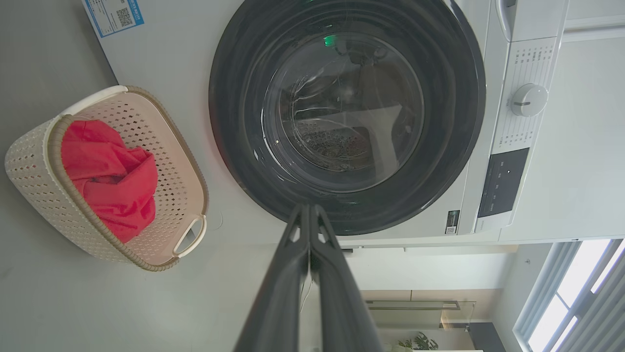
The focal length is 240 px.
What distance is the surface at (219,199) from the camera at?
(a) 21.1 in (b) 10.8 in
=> a
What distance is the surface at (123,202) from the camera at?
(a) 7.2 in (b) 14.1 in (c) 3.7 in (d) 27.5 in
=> b
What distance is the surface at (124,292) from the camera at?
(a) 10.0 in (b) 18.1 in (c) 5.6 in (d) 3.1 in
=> b
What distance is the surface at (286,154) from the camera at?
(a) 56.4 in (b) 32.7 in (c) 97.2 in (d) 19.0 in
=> d
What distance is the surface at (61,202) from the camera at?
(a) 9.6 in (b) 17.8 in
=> a
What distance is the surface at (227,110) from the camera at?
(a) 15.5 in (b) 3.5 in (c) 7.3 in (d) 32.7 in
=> a
